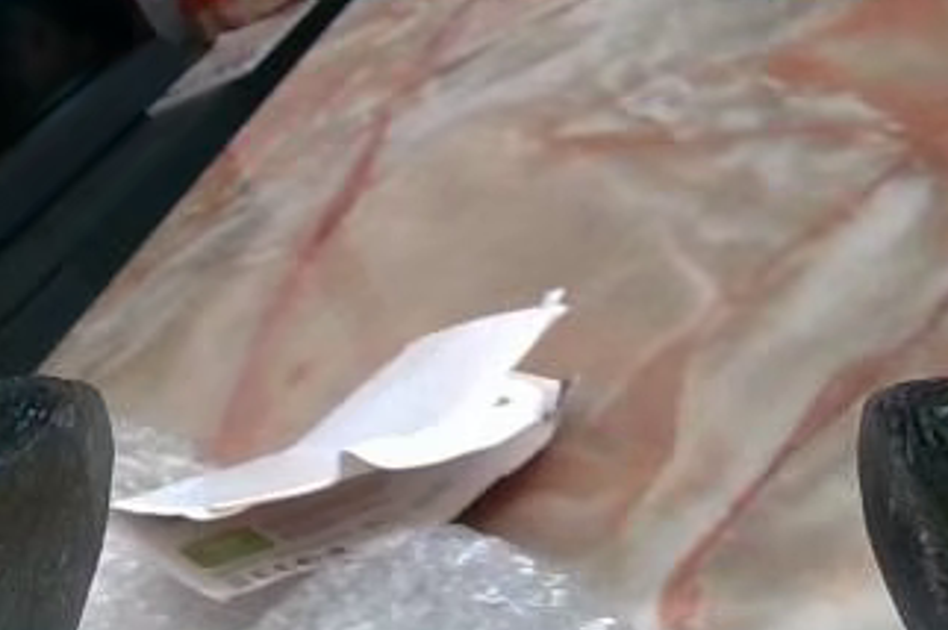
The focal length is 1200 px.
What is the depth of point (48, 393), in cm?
9.4
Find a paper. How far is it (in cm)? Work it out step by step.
Position in the image: (446, 419)
Opposite edges: (175, 570), (529, 377)
Size in pixels = √((529 − 175)² + (570 − 377)²) = 403 px
Real size ≈ 9.1 cm
Depth = focal length × real size ÷ size in pixels = 1200 × 9.1 ÷ 403 = 27.1 cm
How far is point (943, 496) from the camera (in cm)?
8.6
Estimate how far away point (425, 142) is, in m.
0.538
